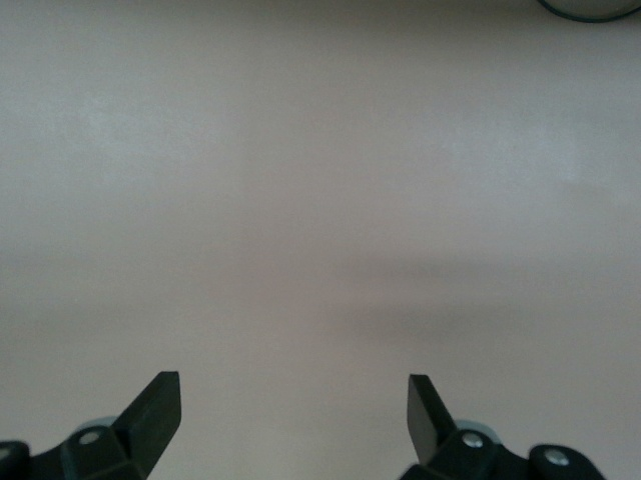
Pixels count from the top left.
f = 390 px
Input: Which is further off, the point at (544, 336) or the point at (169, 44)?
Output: Depth comparison of the point at (544, 336) and the point at (169, 44): the farther is the point at (544, 336).
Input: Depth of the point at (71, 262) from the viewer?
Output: The point at (71, 262) is at a depth of 0.522 metres.
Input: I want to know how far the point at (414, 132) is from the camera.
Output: The depth of the point at (414, 132) is 0.537 metres.
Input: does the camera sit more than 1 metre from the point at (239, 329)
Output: no
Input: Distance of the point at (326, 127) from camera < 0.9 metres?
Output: yes
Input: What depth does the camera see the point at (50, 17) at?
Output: The camera's distance to the point at (50, 17) comes out to 0.475 metres.
